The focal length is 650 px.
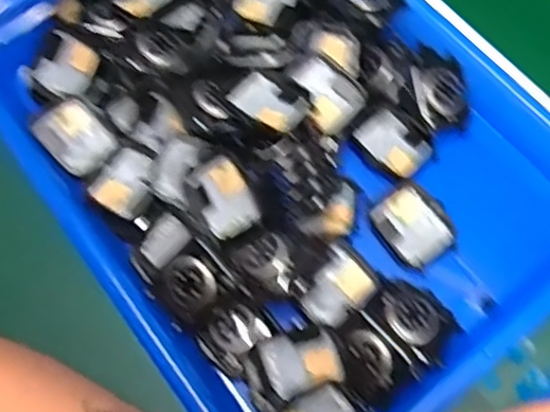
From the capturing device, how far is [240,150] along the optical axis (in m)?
0.361

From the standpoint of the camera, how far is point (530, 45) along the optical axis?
37.18 inches

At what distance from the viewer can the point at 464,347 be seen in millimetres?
323

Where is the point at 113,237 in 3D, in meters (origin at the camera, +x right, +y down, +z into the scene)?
(-0.087, 0.017, 0.363)

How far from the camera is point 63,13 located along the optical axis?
0.407m

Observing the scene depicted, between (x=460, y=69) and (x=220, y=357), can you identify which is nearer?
(x=220, y=357)

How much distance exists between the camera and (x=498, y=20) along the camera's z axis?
0.939 m

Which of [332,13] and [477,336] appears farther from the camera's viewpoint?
[332,13]

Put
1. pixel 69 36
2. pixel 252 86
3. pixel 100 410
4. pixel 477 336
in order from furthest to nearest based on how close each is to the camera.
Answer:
1. pixel 69 36
2. pixel 252 86
3. pixel 477 336
4. pixel 100 410

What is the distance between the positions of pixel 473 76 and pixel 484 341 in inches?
6.11

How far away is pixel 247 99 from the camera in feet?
1.175

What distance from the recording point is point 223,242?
13.67 inches

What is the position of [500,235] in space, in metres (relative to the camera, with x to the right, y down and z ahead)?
(0.125, 0.017, 0.355)

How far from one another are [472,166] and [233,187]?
0.140 metres

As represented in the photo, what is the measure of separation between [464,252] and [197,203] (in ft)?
0.487

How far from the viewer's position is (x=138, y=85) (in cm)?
37.7

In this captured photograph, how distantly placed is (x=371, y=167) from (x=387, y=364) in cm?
11.3

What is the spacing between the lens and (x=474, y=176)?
370mm

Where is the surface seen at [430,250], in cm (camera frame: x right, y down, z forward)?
(8.5, 2.4, 35.1)

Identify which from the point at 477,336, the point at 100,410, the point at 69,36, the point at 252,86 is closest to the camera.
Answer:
the point at 100,410

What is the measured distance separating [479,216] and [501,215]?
0.012 metres

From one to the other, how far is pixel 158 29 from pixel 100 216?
117 mm
